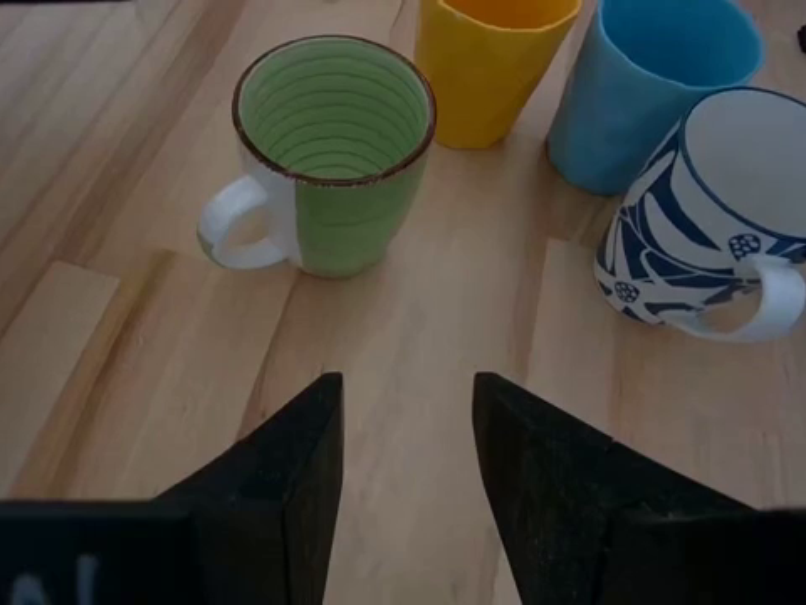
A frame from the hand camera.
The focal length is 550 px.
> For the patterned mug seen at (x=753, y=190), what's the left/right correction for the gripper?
Right: 17.7 centimeters.
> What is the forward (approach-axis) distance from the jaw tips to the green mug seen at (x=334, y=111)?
Approximately 19.0 centimeters.
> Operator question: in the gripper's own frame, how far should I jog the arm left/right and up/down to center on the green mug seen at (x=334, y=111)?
Left: 2.6 centimeters, then up: 5.5 centimeters.
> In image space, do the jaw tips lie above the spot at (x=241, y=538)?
Yep.
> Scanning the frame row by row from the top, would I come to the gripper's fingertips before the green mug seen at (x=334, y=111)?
Nope.
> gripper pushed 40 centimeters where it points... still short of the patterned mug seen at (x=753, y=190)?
Nope.
